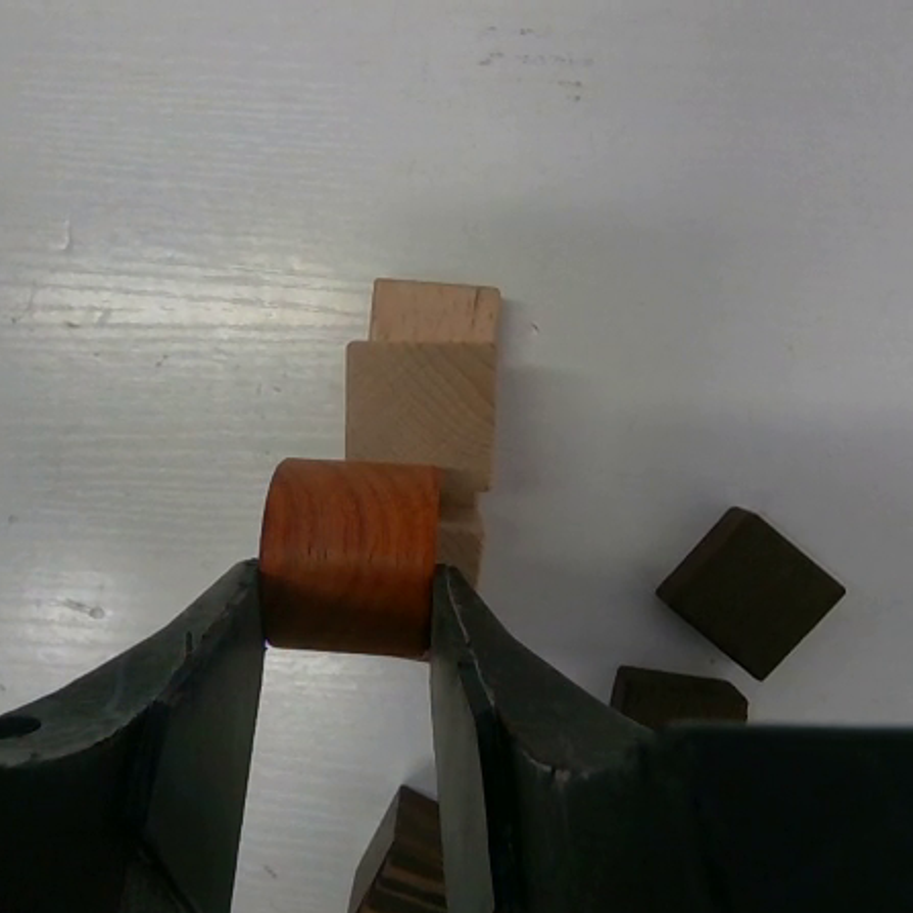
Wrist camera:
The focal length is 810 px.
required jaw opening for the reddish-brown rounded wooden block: 3.1 cm
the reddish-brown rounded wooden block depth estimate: 14.1 cm
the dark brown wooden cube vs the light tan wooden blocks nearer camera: the light tan wooden blocks
